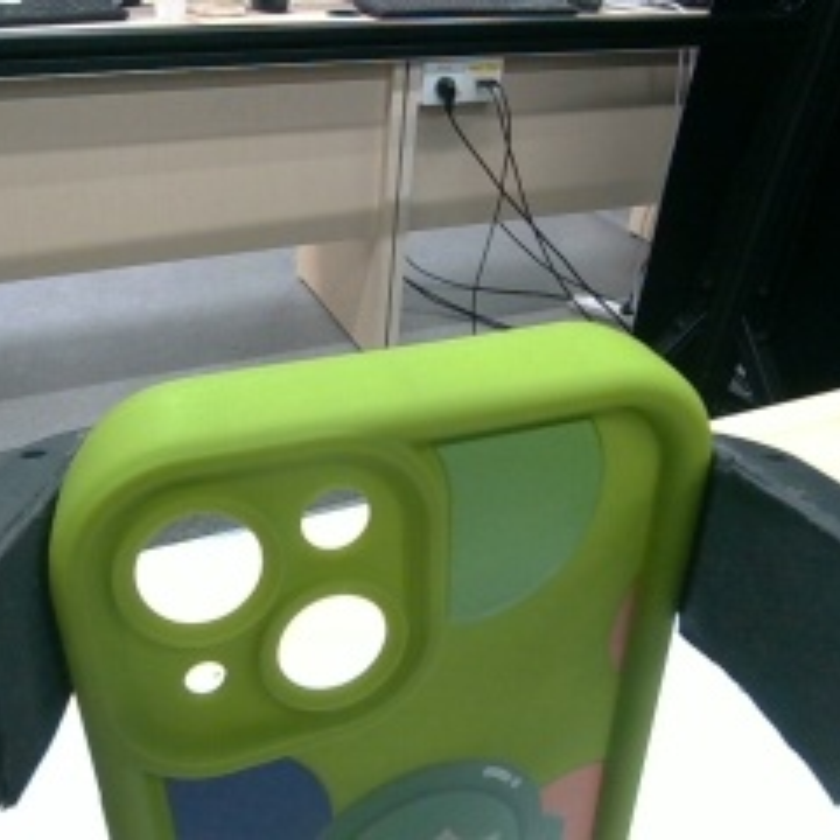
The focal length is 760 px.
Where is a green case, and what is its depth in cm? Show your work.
Position in the image: (376, 680)
Edges: (54, 582), (680, 582)
Size in pixels = 680 − 54 = 626 px
True size ≈ 7.2 cm
Depth = focal length × true size ÷ size in pixels = 760 × 7.2 ÷ 626 = 8.7 cm
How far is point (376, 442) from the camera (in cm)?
7.6
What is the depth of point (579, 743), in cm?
10.0
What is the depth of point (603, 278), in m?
2.162
